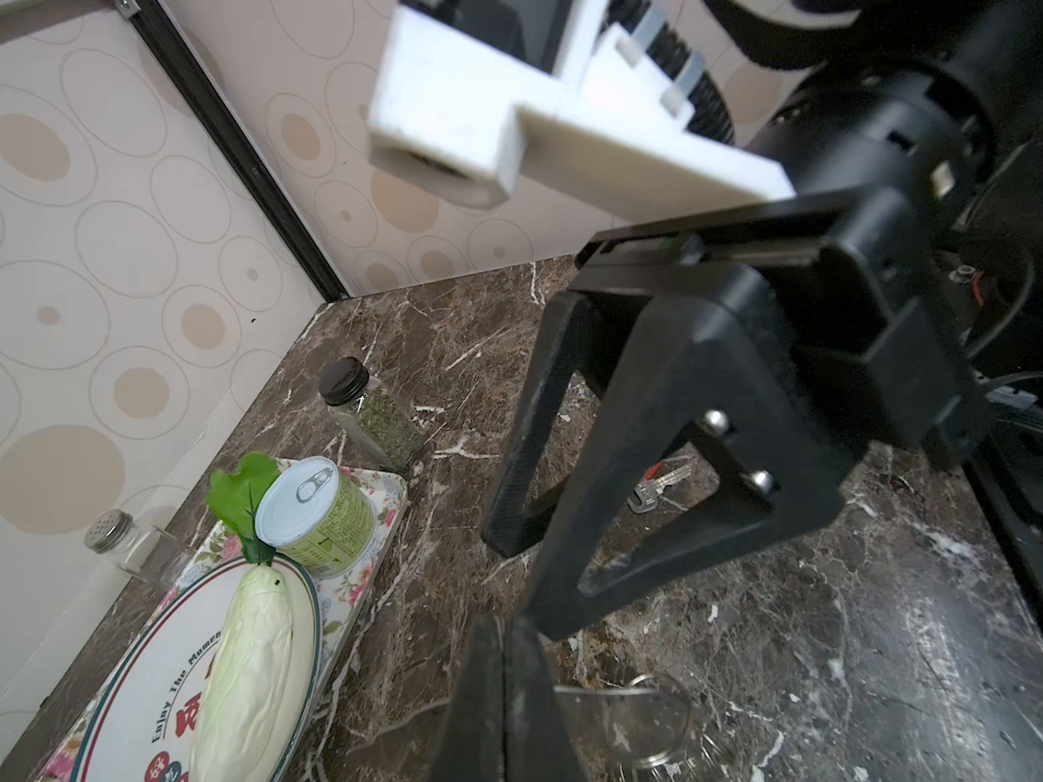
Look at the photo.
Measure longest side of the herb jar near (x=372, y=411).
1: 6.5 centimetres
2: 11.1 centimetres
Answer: 2
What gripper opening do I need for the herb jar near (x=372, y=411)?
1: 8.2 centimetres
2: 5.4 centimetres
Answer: 2
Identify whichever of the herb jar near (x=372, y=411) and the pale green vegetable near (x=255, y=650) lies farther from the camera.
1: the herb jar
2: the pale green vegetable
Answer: 1
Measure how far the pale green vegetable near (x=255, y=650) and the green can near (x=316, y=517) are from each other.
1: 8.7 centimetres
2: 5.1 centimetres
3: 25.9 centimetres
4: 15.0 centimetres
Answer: 1
